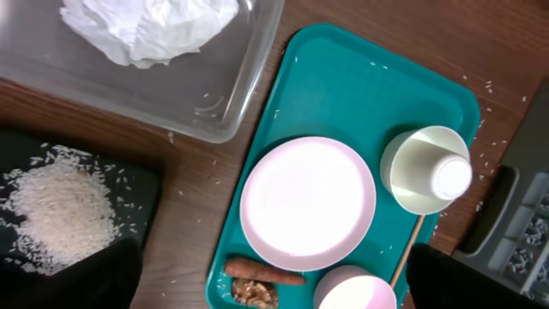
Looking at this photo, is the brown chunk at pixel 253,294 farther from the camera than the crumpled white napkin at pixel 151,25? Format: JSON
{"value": true}
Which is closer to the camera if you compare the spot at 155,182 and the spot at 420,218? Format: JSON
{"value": "spot at 155,182"}
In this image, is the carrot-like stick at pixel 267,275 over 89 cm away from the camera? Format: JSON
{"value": false}
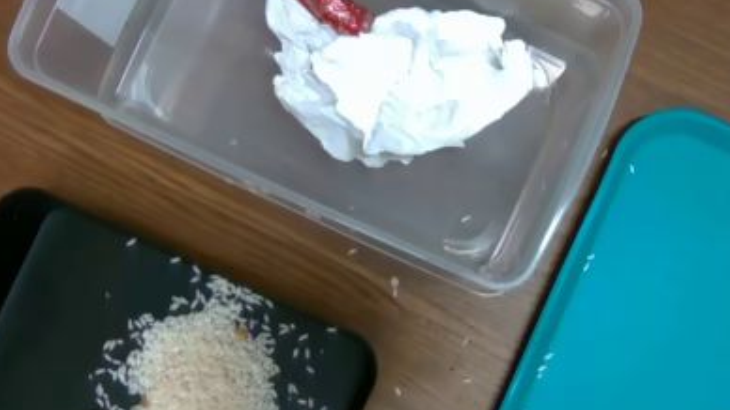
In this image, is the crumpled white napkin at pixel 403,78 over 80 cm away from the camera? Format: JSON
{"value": false}
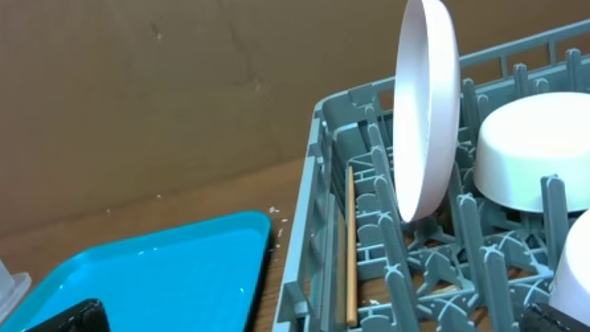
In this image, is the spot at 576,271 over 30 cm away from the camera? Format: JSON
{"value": false}
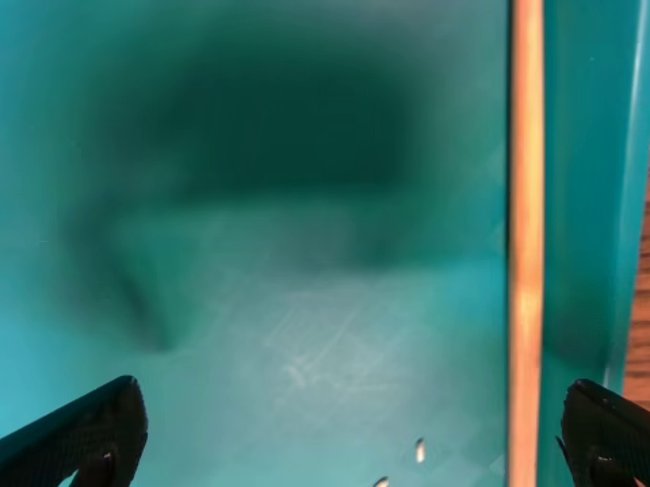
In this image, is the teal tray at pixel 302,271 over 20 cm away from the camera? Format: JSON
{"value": false}
